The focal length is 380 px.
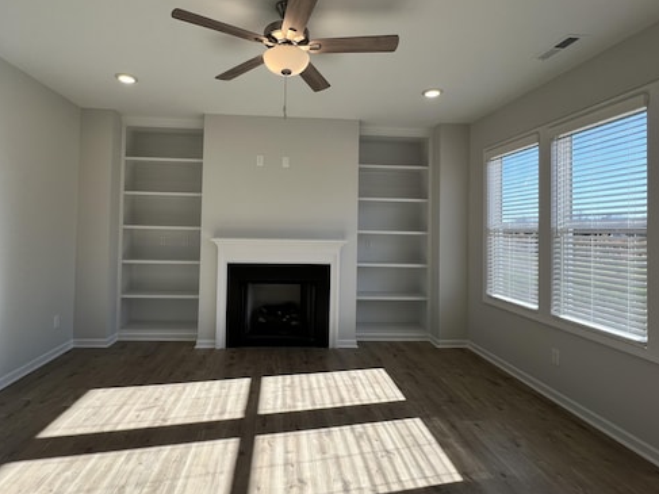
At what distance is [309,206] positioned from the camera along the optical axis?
4.30 meters

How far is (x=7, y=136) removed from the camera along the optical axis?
274cm

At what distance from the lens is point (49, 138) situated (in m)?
3.30

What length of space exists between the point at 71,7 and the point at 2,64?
46.5 inches

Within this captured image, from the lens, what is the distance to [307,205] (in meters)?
4.30

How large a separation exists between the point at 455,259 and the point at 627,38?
2521 millimetres

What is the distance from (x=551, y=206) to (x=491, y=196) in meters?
0.91

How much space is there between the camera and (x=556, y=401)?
3.11 meters

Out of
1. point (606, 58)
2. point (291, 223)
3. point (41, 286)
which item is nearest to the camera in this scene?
point (606, 58)

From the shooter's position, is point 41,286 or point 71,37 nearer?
point 71,37

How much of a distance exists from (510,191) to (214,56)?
2.92m

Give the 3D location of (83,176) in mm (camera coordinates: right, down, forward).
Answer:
(-2651, -761, 3889)

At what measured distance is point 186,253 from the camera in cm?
454

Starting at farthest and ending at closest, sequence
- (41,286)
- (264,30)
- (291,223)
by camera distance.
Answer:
(291,223) > (41,286) > (264,30)

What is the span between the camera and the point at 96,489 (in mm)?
1854

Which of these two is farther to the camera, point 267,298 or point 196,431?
point 267,298

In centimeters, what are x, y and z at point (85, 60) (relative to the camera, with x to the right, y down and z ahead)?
(-182, -140, 266)

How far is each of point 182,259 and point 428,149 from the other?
3.27 meters

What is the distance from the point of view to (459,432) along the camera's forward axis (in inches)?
102

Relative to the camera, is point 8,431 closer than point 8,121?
Yes

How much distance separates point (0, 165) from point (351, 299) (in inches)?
135

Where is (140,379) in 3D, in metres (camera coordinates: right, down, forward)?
(-1.62, 1.12, 3.21)

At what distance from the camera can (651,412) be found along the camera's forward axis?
2406 millimetres
